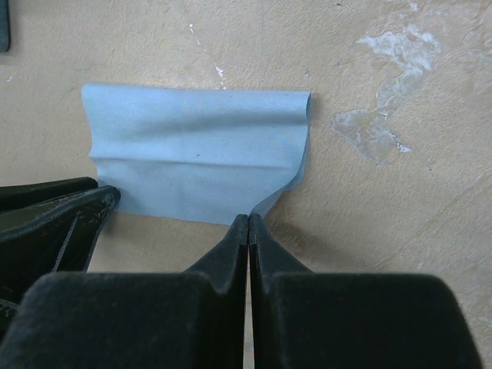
Lateral offset, tool tip to the light blue cloth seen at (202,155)?
A. left: 26 mm B. right: 26 mm
-> A
How far forward along the approach axis does the light blue cloth sit relative to the gripper's fingertips?
A. 40 mm B. 8 mm C. 14 mm D. 24 mm
-> A
